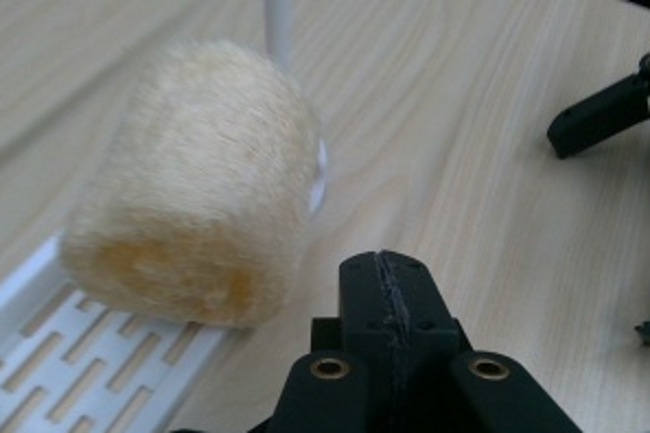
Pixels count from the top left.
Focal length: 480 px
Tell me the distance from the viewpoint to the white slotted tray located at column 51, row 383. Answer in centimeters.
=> 14.8
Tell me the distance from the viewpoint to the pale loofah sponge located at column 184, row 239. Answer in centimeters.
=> 11.9
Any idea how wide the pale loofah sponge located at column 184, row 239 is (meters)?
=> 0.058
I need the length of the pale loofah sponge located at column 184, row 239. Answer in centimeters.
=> 8.3
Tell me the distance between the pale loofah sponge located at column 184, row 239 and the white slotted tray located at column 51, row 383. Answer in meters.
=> 0.074
